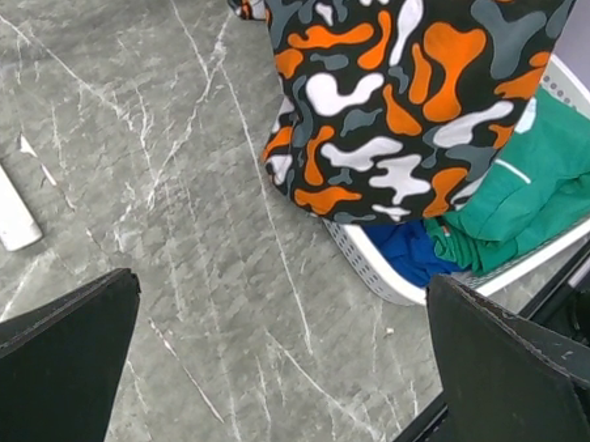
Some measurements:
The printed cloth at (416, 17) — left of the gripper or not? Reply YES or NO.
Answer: NO
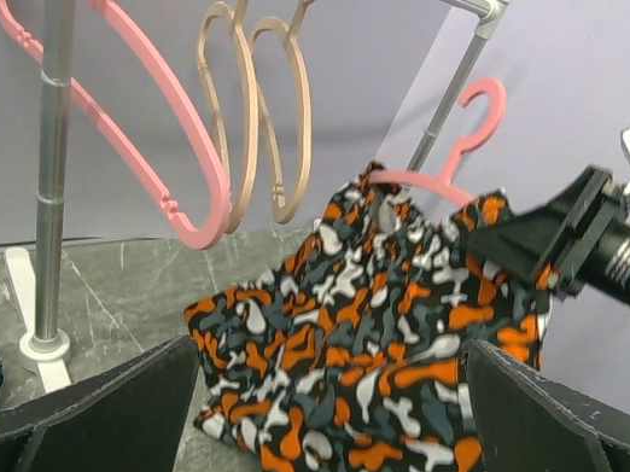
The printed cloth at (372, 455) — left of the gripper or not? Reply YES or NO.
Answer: NO
